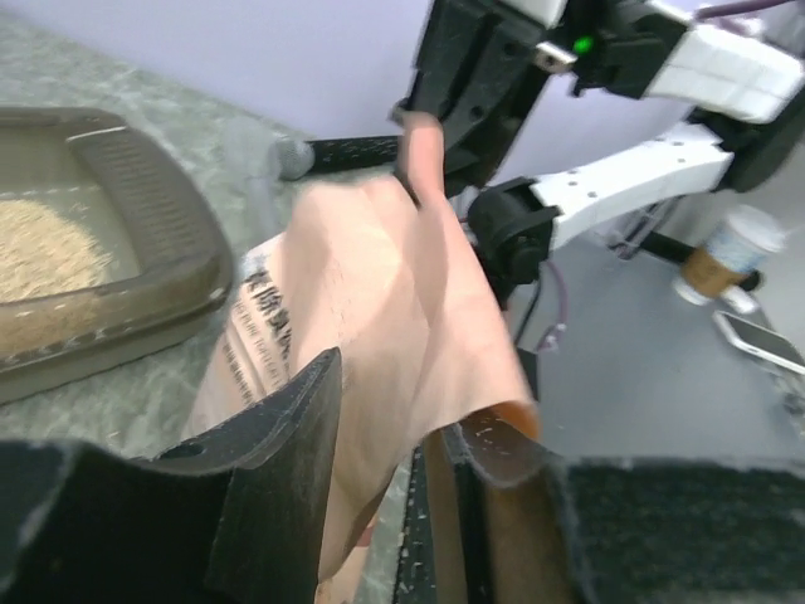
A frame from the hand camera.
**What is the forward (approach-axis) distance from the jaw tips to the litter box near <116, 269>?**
21.7 cm

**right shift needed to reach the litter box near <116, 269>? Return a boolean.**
false

